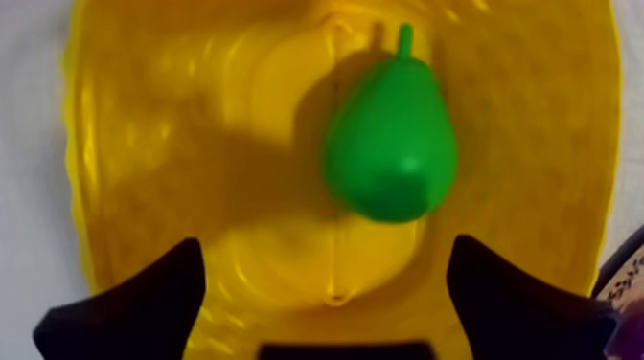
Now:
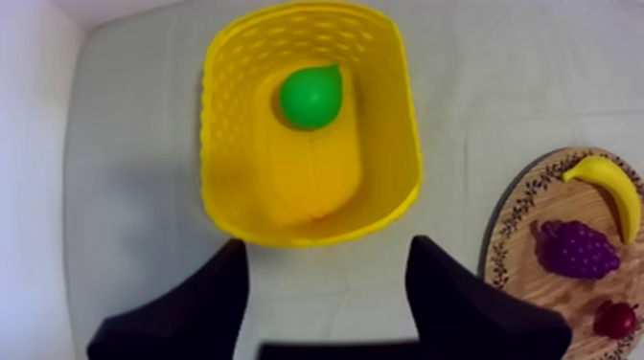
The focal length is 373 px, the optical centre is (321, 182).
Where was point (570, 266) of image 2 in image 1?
out of view
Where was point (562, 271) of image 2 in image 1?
out of view
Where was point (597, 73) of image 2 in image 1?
out of view
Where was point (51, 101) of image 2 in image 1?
out of view
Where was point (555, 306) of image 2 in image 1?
out of view
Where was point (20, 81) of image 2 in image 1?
out of view
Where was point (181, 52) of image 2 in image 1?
out of view
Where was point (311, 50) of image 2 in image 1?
out of view
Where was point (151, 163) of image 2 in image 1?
[42, 177]
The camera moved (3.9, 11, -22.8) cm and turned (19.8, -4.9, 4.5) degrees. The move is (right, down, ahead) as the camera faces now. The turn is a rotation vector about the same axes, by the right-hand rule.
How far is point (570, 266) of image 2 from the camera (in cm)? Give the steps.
Same point in image 1: out of view, so can't triangulate
Estimated depth ≈ 35.4 cm
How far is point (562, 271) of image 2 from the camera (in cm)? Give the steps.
Same point in image 1: out of view, so can't triangulate
Estimated depth ≈ 36.5 cm
